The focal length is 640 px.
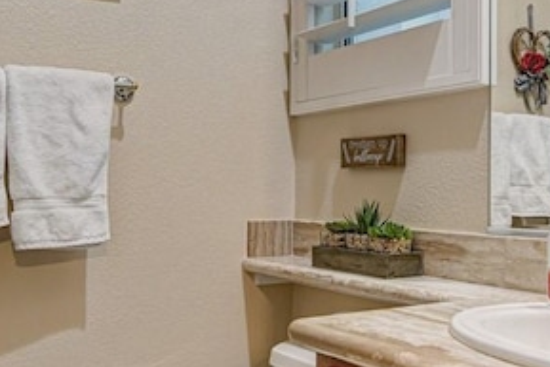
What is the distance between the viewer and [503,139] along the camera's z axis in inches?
53.9

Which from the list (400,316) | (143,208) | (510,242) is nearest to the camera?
(400,316)

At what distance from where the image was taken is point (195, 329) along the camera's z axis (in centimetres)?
167

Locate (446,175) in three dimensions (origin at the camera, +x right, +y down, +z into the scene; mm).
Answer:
(382, -17, 1469)

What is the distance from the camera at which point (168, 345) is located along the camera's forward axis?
1629 mm

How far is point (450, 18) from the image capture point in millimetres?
1402

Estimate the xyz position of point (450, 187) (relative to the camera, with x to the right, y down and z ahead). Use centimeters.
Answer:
(39, 1, 146)

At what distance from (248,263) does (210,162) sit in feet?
0.95

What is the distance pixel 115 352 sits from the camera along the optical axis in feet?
5.09

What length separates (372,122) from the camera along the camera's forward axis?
1.65 meters

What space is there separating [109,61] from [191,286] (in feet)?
1.99

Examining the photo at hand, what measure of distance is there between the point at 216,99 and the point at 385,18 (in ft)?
1.58

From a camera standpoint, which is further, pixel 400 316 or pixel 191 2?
pixel 191 2

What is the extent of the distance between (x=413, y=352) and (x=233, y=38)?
1.15 m

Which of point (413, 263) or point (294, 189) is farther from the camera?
point (294, 189)

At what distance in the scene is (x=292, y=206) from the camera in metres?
1.86

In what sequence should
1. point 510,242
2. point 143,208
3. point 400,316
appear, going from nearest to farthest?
point 400,316 < point 510,242 < point 143,208

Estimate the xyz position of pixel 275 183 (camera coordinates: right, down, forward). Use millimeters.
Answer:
(-3, 0, 1828)

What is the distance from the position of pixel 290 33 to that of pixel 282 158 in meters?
0.36

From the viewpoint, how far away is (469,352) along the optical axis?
80cm

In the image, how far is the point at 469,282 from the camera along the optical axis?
1.37m

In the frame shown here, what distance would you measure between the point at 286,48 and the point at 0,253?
0.95 metres

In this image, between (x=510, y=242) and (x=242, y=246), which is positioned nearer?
(x=510, y=242)
